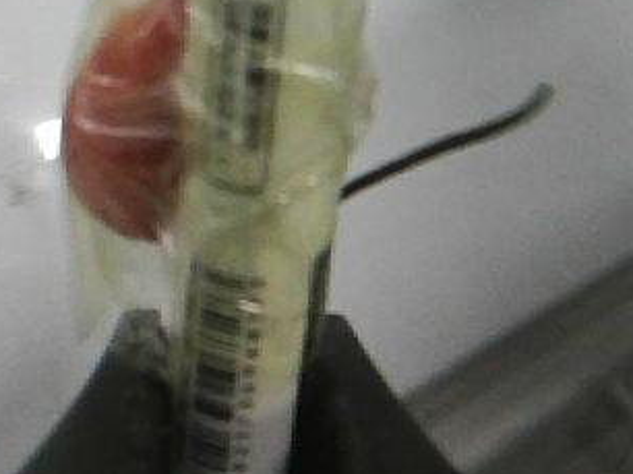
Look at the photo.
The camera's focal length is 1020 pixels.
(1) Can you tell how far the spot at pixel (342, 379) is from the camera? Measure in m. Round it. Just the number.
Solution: 0.10
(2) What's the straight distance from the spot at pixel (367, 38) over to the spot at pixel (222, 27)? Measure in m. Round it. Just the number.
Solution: 0.13
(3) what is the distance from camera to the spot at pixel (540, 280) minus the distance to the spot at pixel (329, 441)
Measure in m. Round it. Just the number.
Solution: 0.13
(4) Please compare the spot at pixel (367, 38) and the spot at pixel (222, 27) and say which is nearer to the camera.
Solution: spot at pixel (222, 27)
